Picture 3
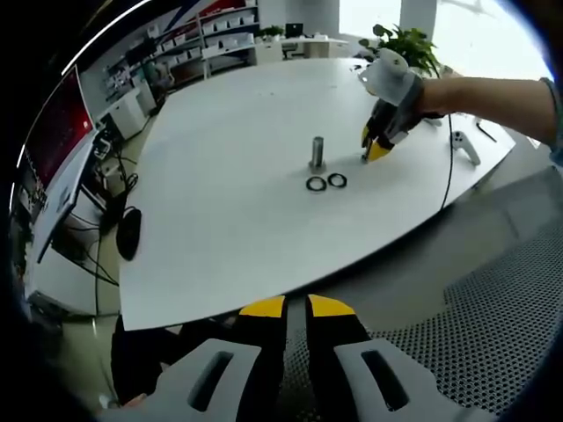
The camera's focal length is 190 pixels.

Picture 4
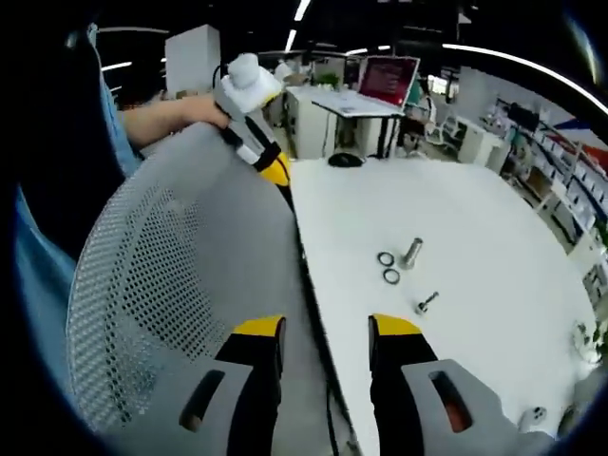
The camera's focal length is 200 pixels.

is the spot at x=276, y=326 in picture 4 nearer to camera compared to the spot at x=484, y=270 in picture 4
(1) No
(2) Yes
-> (2) Yes
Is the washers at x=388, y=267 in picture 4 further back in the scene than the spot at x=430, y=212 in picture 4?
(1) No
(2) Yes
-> (1) No
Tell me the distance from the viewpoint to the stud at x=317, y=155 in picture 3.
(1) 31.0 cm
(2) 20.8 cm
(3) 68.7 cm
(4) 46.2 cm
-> (1) 31.0 cm
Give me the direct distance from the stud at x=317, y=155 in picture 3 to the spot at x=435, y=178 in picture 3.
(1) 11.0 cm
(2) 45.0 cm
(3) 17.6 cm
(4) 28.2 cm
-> (4) 28.2 cm
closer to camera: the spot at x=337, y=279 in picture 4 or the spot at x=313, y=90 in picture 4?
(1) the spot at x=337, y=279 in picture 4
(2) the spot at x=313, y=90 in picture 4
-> (1) the spot at x=337, y=279 in picture 4
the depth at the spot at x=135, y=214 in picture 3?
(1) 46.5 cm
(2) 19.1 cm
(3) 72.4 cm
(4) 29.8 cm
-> (4) 29.8 cm
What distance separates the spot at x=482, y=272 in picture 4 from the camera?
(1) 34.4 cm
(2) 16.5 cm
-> (1) 34.4 cm
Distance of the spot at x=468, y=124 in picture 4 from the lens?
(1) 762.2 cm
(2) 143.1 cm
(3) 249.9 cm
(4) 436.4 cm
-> (3) 249.9 cm
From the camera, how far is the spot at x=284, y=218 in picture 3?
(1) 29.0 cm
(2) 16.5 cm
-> (1) 29.0 cm
